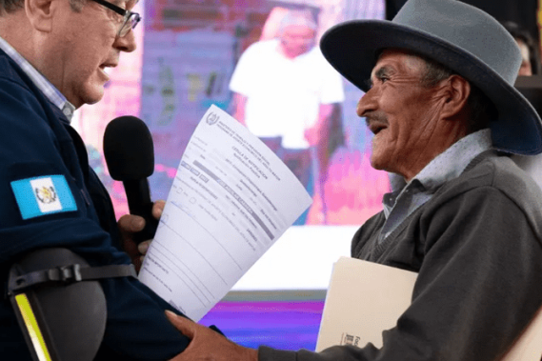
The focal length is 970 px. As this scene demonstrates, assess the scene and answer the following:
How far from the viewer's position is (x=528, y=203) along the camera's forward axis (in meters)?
1.80

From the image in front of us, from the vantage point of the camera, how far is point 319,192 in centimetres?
459

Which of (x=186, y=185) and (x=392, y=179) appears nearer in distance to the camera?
(x=186, y=185)

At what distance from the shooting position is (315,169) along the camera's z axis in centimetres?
461

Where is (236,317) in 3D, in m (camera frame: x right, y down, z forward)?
(-0.16, 0.62, 4.42)

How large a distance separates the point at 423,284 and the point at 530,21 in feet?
14.9

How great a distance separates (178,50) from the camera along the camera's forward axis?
459cm

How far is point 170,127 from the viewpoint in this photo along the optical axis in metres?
4.50

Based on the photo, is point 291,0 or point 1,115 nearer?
point 1,115

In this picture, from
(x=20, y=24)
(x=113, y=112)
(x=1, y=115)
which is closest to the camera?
(x=1, y=115)

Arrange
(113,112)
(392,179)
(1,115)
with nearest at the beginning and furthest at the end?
1. (1,115)
2. (392,179)
3. (113,112)

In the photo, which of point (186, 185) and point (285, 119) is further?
point (285, 119)

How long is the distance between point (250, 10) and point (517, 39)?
129 cm

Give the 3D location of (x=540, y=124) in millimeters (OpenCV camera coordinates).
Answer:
(568, -118, 2074)

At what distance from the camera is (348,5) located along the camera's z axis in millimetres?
4789

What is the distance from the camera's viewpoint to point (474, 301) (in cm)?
169

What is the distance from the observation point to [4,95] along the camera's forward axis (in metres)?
1.53

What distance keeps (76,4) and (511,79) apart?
37.0 inches

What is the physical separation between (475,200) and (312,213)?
2.79 m

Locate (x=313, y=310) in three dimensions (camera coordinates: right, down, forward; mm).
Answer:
(198, 600, 4517)

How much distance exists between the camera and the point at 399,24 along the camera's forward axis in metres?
2.08

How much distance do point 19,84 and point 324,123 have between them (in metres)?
3.13

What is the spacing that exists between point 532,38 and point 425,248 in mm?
3816
